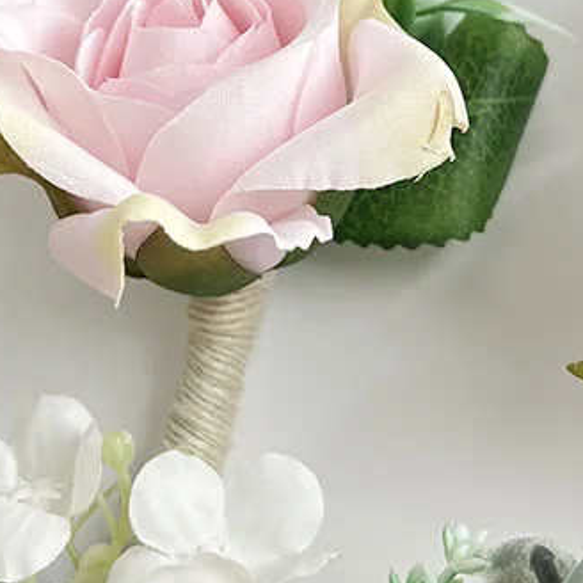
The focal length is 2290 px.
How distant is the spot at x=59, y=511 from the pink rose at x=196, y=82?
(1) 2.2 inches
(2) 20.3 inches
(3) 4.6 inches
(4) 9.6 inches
1
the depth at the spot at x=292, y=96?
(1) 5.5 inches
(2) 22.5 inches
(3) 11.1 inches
3
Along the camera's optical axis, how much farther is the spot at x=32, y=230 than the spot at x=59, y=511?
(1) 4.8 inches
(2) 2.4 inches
2
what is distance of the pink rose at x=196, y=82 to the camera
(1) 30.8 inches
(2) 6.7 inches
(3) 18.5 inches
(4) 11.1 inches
4
